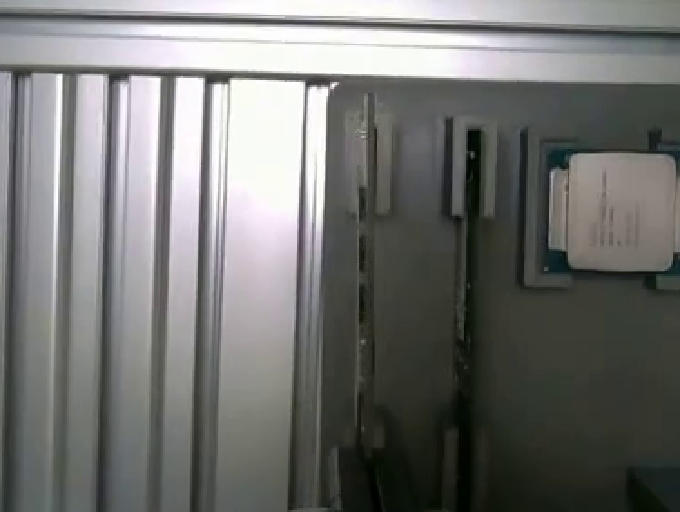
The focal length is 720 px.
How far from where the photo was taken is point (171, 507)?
0.955 ft

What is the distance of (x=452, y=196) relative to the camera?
0.249m

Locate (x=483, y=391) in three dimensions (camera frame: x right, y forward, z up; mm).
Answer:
(54, 275, -50)

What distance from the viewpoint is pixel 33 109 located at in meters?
0.276

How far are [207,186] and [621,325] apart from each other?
16.6 centimetres

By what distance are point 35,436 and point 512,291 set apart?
0.652 ft

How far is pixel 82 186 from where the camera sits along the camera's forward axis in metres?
0.279

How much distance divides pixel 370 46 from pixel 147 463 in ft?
0.616

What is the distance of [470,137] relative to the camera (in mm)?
250

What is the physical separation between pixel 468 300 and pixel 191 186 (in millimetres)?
116

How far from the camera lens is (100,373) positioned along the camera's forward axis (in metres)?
0.289

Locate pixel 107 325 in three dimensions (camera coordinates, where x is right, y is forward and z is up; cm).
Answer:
(-9.4, 28.7, -2.8)

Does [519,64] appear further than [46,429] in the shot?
No

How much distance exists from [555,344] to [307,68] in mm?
141

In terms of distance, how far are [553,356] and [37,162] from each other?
0.703ft

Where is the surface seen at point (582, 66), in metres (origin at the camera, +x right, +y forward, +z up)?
(0.092, 0.269, 0.072)

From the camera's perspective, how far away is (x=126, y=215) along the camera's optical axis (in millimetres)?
281

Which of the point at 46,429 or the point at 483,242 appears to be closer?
the point at 483,242

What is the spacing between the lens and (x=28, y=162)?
0.281 m

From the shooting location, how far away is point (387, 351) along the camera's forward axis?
0.899ft
